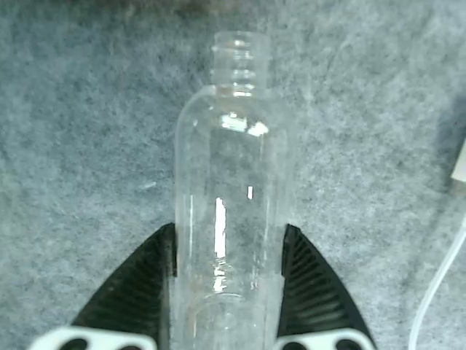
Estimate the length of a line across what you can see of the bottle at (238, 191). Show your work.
Real size ≈ 4.4 cm
Edge pixels: (175, 190), (286, 192)
Apparent size = sqrt((286 - 175)^2 + (192 - 190)^2) = 111 px
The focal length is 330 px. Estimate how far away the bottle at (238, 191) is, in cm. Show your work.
Distance = focal length * real size / apparent size = 330 * 4.4 / 111 = 13.1 cm
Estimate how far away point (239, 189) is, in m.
0.124
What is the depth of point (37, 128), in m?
0.132
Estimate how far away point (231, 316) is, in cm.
13.9
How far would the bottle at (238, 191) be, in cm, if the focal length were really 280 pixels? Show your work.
Distance = focal length * real size / apparent size = 280 * 4.4 / 111 = 11.1 cm
